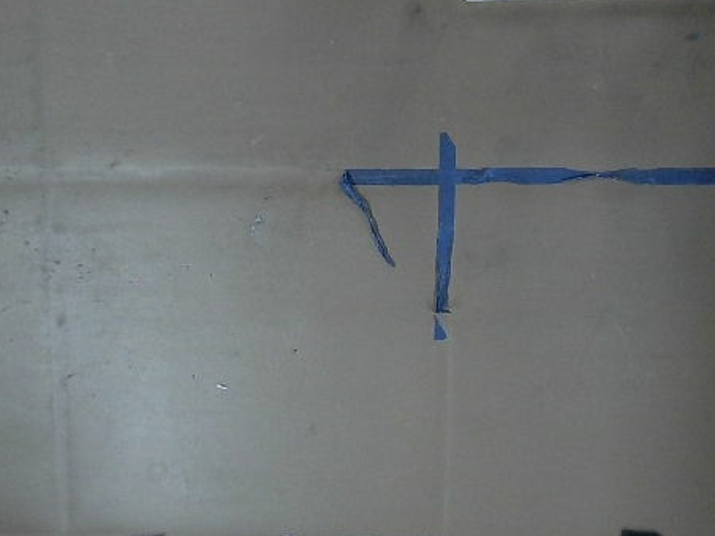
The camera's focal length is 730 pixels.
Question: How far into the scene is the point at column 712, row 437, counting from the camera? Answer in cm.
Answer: 47.0 cm

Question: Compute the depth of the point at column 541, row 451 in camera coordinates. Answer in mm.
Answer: 472 mm

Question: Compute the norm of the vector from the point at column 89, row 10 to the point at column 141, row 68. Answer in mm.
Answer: 47 mm

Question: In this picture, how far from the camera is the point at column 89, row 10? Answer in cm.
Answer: 44.5 cm

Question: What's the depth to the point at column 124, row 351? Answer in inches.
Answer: 18.5 in

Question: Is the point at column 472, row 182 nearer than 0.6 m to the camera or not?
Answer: Yes

